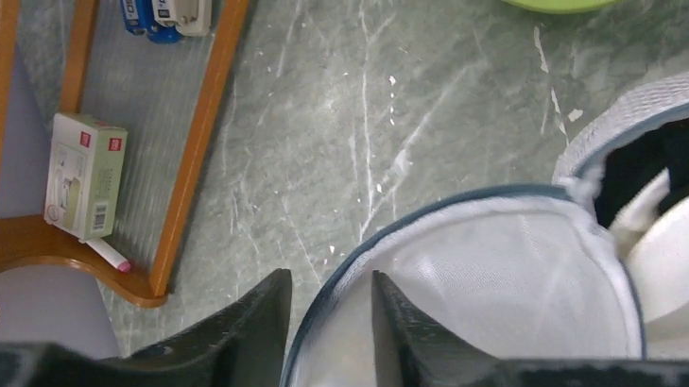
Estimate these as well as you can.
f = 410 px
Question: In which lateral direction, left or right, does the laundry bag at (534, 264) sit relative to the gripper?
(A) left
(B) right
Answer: B

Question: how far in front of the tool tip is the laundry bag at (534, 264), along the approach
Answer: 0.010 m

